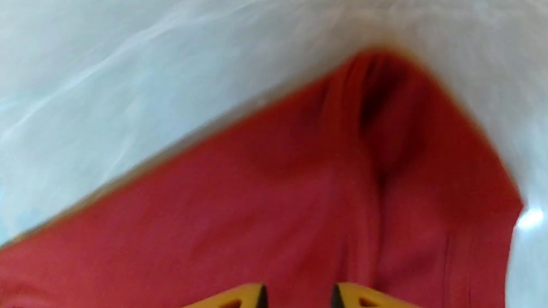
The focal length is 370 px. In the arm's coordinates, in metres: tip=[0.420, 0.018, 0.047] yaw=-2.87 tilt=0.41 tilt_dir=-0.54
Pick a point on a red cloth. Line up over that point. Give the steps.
Red cloth: pixel (363, 179)
Going straight down, the gripper lands at: (328, 216)
Gap right in the picture ≈ 0.013 m
Gap up in the picture ≈ 0.015 m
Picture right, in the arm's axes = (cos(yaw), sin(yaw)) = (cos(-2.87), sin(-2.87)) = (-0.963, -0.268)
Picture up, in the arm's axes = (-sin(yaw), cos(yaw)) = (0.268, -0.963)
Move = gap right * picture right + gap up * picture up = 0.013 * (-0.963, -0.268) + 0.015 * (0.268, -0.963) = (-0.008, -0.018) m
Goal = tip + move = (0.420, 0.018) + (-0.008, -0.018) = (0.412, 0.000) m
Length of the move = sqrt((-0.008)^2 + (-0.018)^2) = 0.01970 m
Lined up already (within 0.02 m)? 0.01970 < 0.02, so yes
